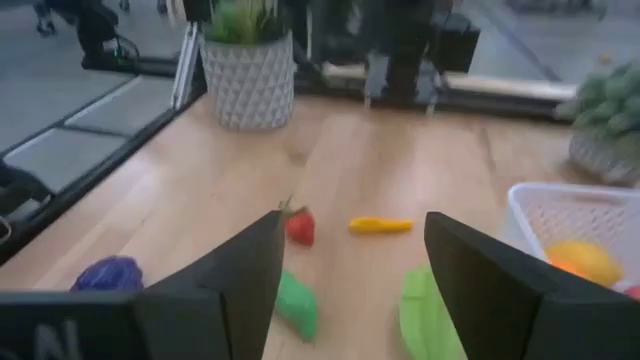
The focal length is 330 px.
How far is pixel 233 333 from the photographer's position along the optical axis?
61 millimetres

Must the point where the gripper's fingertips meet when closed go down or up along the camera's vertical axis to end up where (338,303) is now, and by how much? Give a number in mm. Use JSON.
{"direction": "down", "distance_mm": 89}

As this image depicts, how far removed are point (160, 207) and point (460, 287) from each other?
34.8 centimetres

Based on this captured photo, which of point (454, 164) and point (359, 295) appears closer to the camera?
point (359, 295)

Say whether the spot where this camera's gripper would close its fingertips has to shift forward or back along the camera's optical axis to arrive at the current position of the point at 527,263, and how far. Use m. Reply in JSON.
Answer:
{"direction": "back", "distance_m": 0.038}

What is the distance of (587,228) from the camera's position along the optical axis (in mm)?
285

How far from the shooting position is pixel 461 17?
92.39 inches

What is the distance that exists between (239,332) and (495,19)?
5060 mm

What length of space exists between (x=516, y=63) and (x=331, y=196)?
3.263 m

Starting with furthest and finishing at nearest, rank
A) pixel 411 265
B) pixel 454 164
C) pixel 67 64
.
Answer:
pixel 67 64 → pixel 454 164 → pixel 411 265

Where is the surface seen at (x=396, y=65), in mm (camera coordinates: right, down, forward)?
(130, -188, 542)

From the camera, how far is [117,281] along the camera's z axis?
23.7 cm

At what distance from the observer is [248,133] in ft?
1.602

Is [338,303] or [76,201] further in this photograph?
[76,201]

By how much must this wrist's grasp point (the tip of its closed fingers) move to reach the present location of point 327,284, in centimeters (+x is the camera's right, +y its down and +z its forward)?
(-0.3, 7.7, 18.1)

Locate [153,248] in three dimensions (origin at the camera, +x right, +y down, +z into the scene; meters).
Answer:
(-0.161, 0.069, 0.314)

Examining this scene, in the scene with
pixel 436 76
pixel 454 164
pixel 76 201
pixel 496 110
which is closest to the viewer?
pixel 76 201

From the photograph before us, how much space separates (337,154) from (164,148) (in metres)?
0.241

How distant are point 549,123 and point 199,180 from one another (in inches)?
22.29

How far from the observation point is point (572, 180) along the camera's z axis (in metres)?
0.423

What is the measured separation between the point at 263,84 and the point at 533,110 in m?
0.453

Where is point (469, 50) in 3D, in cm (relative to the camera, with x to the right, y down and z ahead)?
(101.9, -86.1, 217.7)

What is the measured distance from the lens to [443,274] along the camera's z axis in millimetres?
92

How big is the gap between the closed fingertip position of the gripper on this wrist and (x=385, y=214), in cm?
26.3

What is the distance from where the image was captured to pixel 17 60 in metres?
2.917

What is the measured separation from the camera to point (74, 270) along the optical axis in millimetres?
291

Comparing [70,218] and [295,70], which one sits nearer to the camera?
[70,218]
